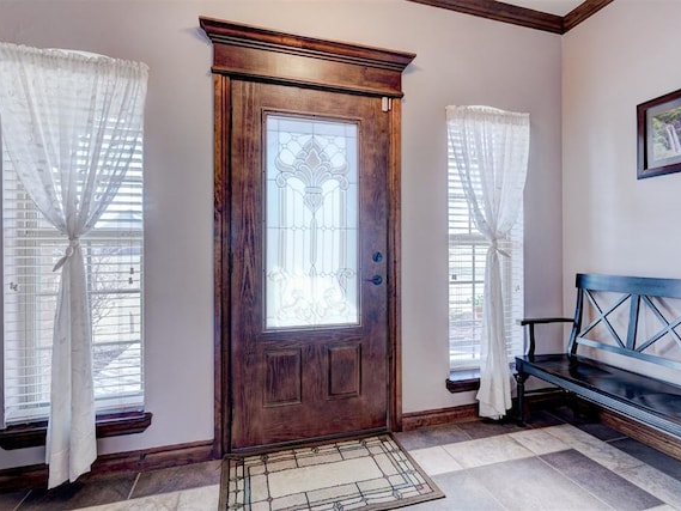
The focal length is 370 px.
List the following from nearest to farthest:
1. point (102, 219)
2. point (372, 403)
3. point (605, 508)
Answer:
1. point (605, 508)
2. point (102, 219)
3. point (372, 403)

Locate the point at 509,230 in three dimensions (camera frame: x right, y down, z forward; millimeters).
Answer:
(1183, -176, 2580)

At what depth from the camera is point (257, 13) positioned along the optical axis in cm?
217

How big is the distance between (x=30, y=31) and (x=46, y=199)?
877 mm

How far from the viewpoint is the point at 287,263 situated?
2238 millimetres

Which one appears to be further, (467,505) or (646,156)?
(646,156)

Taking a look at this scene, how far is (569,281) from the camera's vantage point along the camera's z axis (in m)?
2.80

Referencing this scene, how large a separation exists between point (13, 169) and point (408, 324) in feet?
7.77

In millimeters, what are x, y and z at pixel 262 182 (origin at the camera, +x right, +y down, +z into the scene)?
(-462, -433, 2183)

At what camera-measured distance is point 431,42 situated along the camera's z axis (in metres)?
2.50

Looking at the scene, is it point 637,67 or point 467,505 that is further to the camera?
point 637,67

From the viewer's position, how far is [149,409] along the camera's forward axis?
2029mm

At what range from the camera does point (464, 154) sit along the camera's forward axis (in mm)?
2507

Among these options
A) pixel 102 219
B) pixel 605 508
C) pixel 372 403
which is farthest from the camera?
pixel 372 403

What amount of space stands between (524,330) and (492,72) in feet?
6.21

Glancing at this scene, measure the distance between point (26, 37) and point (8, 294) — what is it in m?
1.31

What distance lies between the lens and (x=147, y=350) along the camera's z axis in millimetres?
2031

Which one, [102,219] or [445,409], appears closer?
[102,219]

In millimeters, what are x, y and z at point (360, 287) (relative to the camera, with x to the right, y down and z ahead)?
(130, 207, 2354)

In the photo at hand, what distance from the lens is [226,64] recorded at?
2.11m

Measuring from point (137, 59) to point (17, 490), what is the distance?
7.59ft

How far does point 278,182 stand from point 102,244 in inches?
40.1

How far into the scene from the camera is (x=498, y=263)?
2539 mm
